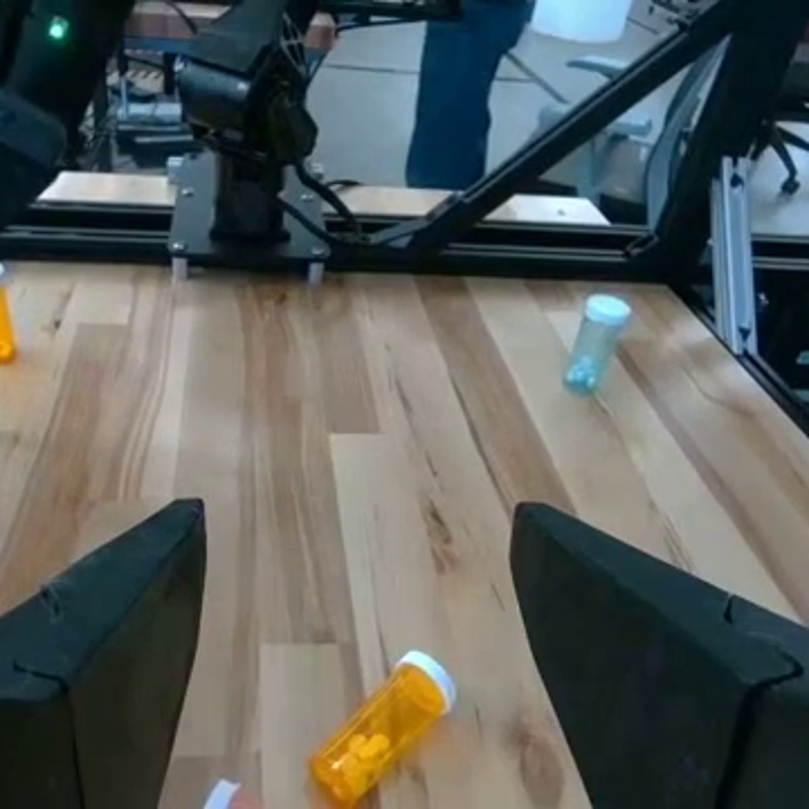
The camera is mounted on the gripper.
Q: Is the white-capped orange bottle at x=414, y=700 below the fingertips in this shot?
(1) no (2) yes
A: (2)
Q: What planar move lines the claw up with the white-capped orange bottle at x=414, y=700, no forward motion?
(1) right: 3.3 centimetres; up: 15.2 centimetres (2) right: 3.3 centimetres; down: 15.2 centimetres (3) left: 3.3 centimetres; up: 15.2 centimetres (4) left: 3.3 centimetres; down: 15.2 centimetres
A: (2)
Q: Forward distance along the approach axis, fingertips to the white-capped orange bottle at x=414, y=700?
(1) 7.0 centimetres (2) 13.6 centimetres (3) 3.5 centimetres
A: (2)
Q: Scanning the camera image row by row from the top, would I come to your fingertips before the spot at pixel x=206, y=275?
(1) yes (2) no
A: (2)
